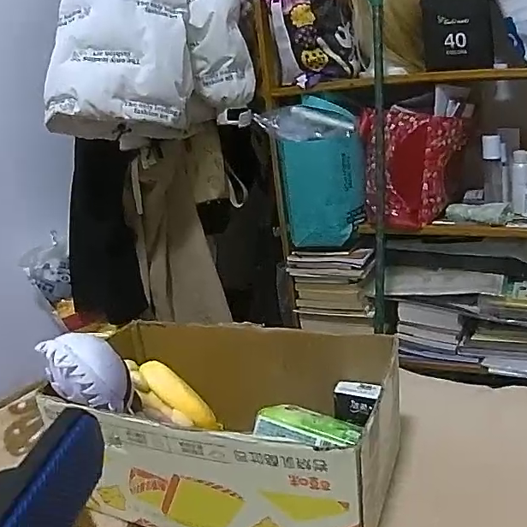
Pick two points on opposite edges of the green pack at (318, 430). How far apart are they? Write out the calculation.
Actual size ≈ 6.7 cm
Opposite edges: (256, 417), (360, 439)
Size in pixels = sqrt((360 - 256)^2 + (439 - 417)^2) = 106 px
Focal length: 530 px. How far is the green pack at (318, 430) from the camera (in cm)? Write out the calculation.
Distance from the camera = focal length * actual size / size in pixels = 530 * 6.7 / 106 = 33.5 cm
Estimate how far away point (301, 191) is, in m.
1.141
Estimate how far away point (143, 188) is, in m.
1.164
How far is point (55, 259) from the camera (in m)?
1.220
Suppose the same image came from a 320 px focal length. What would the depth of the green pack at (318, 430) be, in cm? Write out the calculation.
Distance from the camera = focal length * actual size / size in pixels = 320 * 6.7 / 106 = 20.2 cm
